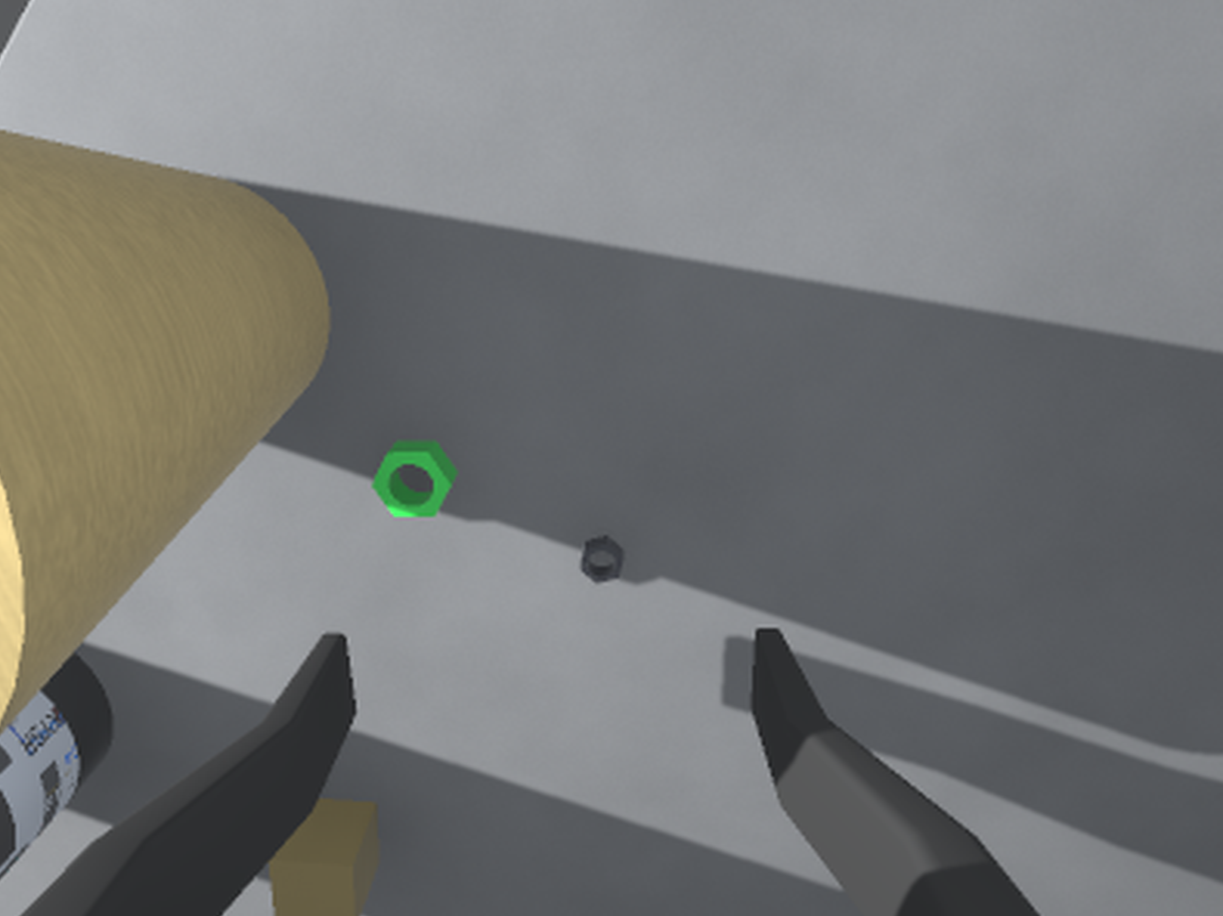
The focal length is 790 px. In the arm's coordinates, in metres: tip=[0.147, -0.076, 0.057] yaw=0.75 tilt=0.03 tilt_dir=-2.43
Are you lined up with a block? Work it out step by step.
Block: pixel (326, 864)
Going straight down, the gripper lands at: (565, 571)
Error right in the picture: about -0.062 m
Error up in the picture: about -0.072 m
Picture right, in the arm's axes = (cos(yaw), sin(yaw)) = (cos(0.75), sin(0.75)) = (0.732, 0.682)
Picture up, in the arm's axes = (-sin(yaw), cos(yaw)) = (-0.682, 0.732)
Move = error right * picture right + error up * picture up = -0.062 * (0.732, 0.682) + (-0.072) * (-0.682, 0.732) = (0.004, -0.095) m
Goal = tip + move = (0.147, -0.076) + (0.004, -0.095) = (0.151, -0.171) m
Length of the move = sqrt(0.004^2 + (-0.095)^2) = 0.095 m
Lined up (within 0.02 m)? 0.095 >= 0.02, so no
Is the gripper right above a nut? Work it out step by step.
Nut: pixel (602, 570)
Going straight down, the gripper lands at: (565, 571)
Error right in the picture: about 0.010 m
Error up in the picture: about 0.002 m
Picture right, in the arm's axes = (cos(yaw), sin(yaw)) = (cos(0.75), sin(0.75)) = (0.732, 0.682)
Picture up, in the arm's axes = (-sin(yaw), cos(yaw)) = (-0.682, 0.732)
Move = error right * picture right + error up * picture up = 0.010 * (0.732, 0.682) + 0.002 * (-0.682, 0.732) = (0.006, 0.008) m
Goal = tip + move = (0.147, -0.076) + (0.006, 0.008) = (0.153, -0.068) m
Length of the move = sqrt(0.006^2 + 0.008^2) = 0.010 m
Lined up (within 0.02 m)? 0.010 < 0.02, so yes
